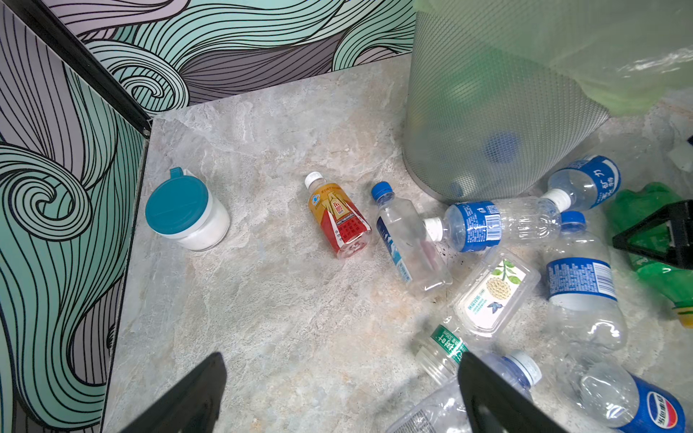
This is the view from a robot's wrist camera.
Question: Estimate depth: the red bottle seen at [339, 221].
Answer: roughly 32.6 centimetres

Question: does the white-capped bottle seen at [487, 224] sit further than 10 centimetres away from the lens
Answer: yes

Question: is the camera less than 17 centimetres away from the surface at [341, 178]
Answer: no

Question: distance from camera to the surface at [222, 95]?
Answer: roughly 55.6 centimetres

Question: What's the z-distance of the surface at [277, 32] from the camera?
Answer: roughly 48.3 centimetres

